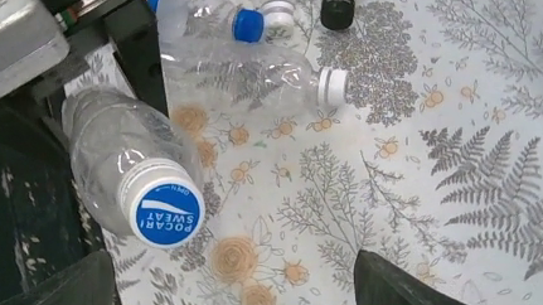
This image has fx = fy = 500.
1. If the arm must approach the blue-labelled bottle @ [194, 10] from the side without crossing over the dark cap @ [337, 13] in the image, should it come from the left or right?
Left
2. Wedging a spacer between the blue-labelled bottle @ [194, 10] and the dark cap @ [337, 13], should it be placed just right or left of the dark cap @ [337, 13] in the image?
Left
